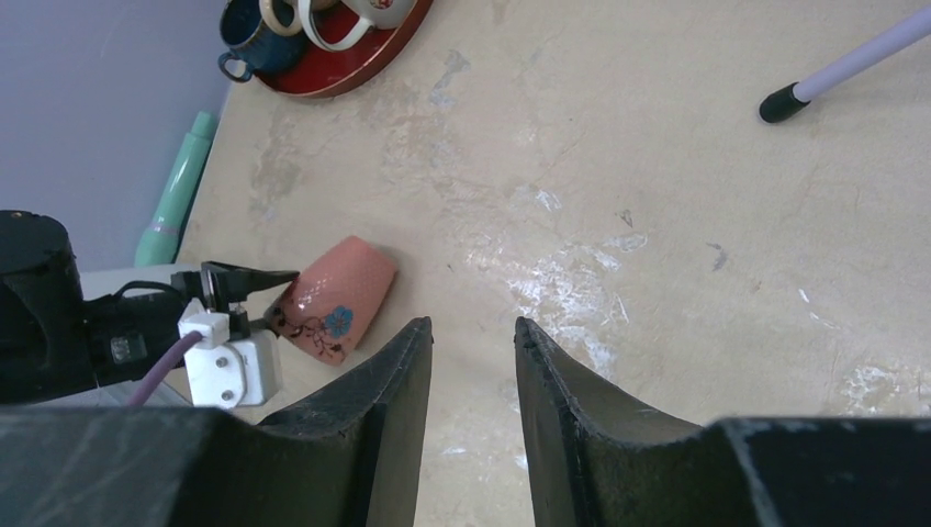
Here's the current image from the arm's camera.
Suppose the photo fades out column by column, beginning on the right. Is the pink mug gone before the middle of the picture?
No.
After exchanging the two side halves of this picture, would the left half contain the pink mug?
No.
